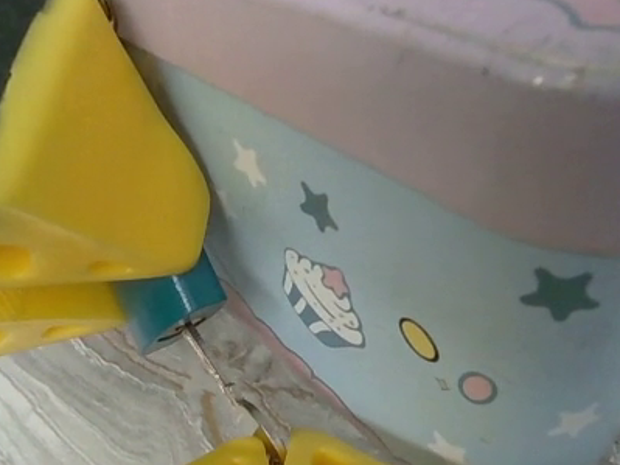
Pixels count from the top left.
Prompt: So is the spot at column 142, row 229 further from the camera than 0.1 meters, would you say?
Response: No

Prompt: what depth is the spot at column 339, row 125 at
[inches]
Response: 3

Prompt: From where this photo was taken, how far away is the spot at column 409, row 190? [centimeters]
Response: 7

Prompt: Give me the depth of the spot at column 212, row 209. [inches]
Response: 4

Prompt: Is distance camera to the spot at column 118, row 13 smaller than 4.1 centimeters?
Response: No

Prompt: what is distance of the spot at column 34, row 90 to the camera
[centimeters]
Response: 6

